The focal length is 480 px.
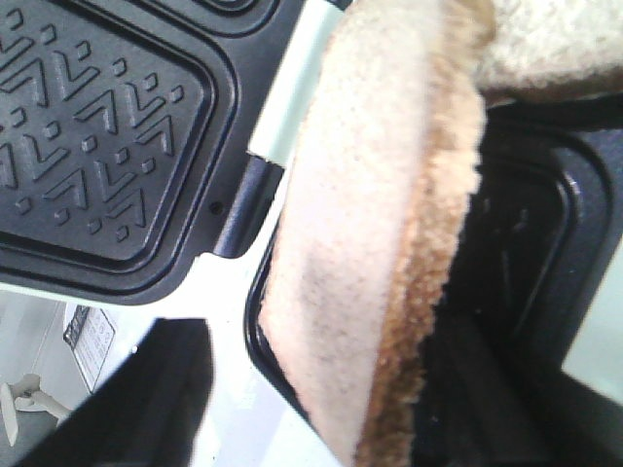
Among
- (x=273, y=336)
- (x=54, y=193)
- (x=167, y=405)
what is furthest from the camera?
(x=54, y=193)

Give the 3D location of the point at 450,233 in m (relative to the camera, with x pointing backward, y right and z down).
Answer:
(-0.109, 0.032, 0.003)

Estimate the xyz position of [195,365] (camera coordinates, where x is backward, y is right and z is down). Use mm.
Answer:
(-94, -22, 28)

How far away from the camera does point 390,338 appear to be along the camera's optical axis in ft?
0.36

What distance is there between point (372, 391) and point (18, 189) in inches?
6.56

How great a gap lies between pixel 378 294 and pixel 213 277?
0.26 meters

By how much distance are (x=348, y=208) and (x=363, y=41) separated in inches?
2.11

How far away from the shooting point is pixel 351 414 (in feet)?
0.39

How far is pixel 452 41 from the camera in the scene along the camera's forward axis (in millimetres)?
115

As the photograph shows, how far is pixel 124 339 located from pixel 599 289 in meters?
0.42

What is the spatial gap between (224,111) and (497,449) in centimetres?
18.6

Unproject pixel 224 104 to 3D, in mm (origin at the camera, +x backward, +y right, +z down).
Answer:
(-222, -39, -54)

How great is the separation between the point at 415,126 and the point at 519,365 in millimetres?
57

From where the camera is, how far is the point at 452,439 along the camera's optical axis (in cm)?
9.2

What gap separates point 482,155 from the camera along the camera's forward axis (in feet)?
0.52

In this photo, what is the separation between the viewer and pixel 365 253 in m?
0.12

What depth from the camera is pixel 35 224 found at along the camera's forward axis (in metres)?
0.20

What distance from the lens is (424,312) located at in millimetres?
110

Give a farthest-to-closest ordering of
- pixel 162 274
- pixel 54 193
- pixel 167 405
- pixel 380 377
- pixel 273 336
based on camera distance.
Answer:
pixel 162 274 → pixel 54 193 → pixel 273 336 → pixel 380 377 → pixel 167 405

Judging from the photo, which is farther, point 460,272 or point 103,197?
point 103,197

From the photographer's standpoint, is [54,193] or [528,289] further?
[54,193]

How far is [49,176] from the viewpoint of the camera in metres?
0.20

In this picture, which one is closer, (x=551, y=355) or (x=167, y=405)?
(x=167, y=405)
